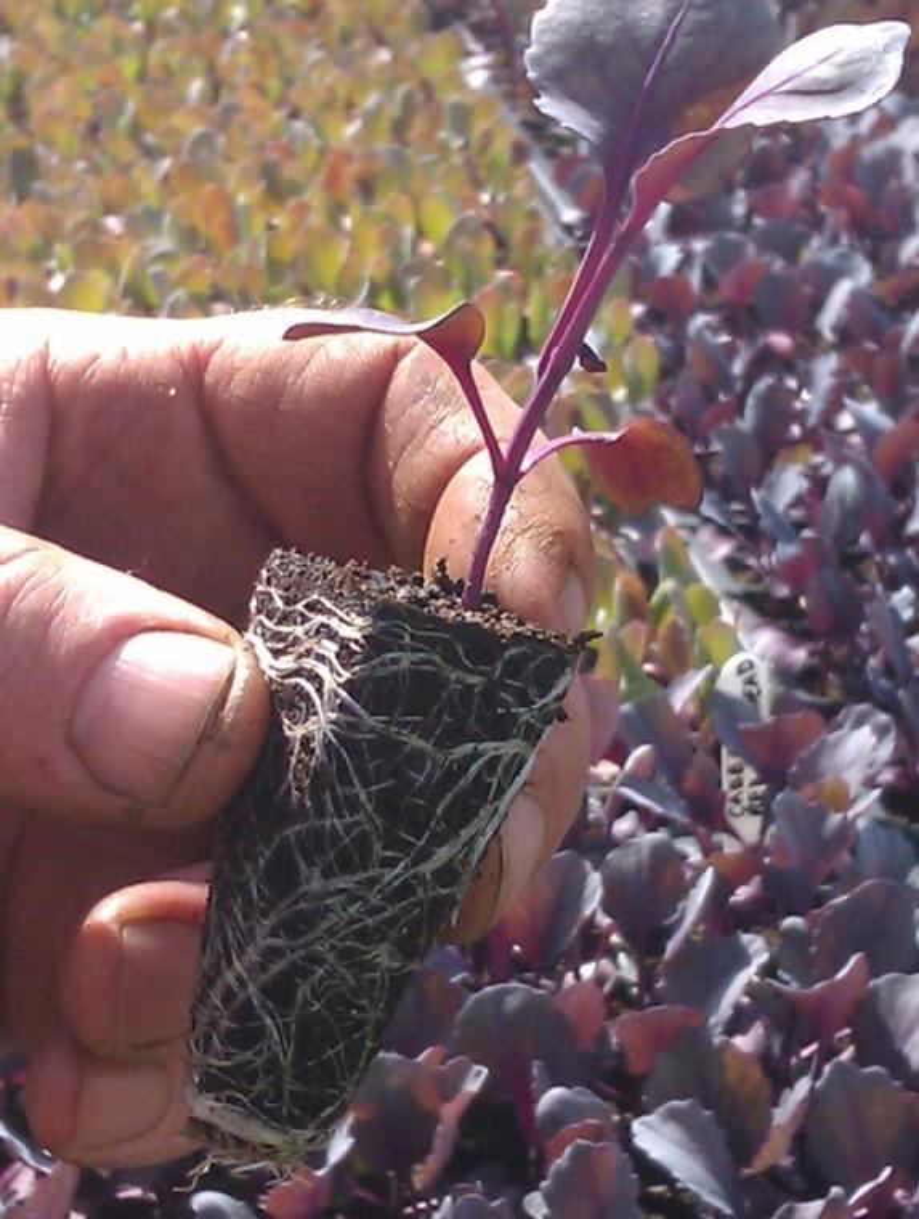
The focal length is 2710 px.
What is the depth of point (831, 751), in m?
0.680
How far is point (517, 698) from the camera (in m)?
0.477
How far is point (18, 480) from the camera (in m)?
0.618
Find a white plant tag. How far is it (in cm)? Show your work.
Location: (735, 767)
Edges: (743, 841), (748, 652)
Span in the image = √((748 - 743)² + (841 - 652)²) = 189 px
True span ≈ 5.0 cm
Depth = focal length × true span / span in the image = 2710 × 5.0 / 189 = 71.7 cm
